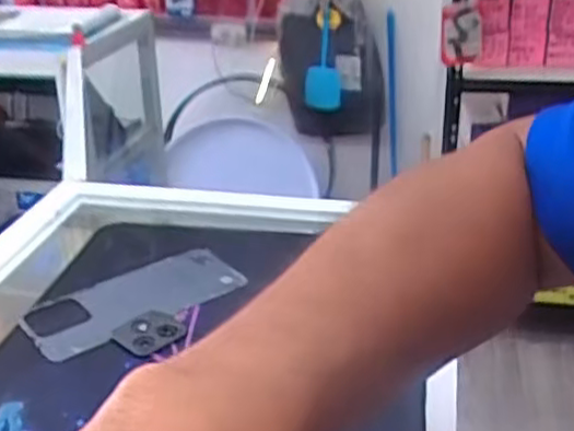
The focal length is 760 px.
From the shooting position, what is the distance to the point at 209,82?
7.177 ft

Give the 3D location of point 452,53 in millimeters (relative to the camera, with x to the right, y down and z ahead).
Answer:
(461, -453, 2113)

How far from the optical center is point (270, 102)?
7.601 ft

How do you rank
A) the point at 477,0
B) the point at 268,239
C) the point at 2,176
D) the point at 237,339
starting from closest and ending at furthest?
the point at 237,339 < the point at 268,239 < the point at 2,176 < the point at 477,0

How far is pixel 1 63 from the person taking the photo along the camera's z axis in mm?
1243

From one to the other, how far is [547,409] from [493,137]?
161.2 cm

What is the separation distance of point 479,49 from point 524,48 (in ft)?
0.438

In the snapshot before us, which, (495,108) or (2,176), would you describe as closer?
(2,176)

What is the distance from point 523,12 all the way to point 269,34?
715 millimetres

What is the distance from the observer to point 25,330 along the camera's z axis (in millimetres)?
538

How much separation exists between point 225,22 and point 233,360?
163.2cm

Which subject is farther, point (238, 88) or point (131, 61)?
point (238, 88)

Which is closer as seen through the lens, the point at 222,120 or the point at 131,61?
the point at 131,61

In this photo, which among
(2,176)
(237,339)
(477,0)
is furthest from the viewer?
(477,0)

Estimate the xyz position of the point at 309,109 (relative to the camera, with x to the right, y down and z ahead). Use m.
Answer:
(0.067, -0.310, 2.227)

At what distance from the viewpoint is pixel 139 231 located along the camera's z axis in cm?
68.6

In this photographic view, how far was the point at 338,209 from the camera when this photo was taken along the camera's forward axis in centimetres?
71.3

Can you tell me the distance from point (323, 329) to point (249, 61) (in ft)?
6.060

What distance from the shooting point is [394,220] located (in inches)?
12.75

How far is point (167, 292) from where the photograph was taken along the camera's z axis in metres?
0.583

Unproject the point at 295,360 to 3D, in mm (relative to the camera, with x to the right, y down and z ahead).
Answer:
(3, 47, 249)

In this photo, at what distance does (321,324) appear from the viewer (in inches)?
10.49

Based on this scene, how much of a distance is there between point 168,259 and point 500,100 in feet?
5.613
